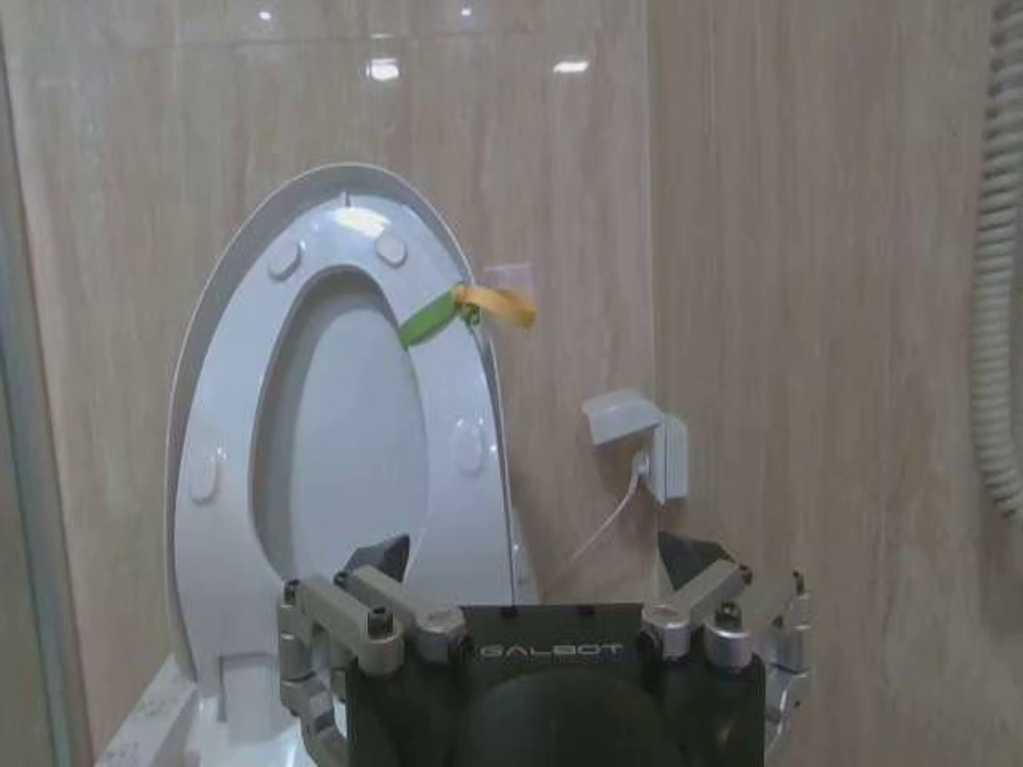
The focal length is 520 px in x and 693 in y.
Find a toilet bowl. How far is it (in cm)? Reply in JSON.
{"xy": [325, 440], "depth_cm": 63.3}
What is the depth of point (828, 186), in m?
0.46
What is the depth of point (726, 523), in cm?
69.7
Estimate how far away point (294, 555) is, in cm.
61.9
